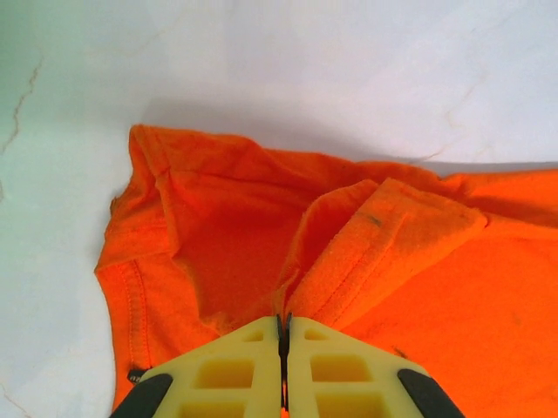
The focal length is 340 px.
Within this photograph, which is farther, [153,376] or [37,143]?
[37,143]

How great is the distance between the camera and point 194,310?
0.702 ft

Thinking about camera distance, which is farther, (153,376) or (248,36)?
(248,36)

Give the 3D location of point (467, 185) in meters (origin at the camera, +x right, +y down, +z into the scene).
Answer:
(0.131, -0.016, 0.237)

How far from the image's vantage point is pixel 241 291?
19.8cm

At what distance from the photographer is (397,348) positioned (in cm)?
22.9

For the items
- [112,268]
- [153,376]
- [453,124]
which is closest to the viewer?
[153,376]

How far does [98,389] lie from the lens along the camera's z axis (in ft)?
0.698

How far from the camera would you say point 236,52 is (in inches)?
8.88

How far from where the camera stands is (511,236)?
0.767 feet

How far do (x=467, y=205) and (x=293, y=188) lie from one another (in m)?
0.121

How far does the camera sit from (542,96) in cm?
25.7

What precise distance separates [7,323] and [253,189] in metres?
0.170

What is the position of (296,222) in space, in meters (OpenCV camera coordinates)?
(0.011, 0.009, 0.219)

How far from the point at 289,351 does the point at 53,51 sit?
0.774 ft

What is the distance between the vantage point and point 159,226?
20.6 cm

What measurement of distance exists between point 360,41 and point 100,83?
17.5 centimetres

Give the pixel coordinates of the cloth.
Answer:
(300, 279)
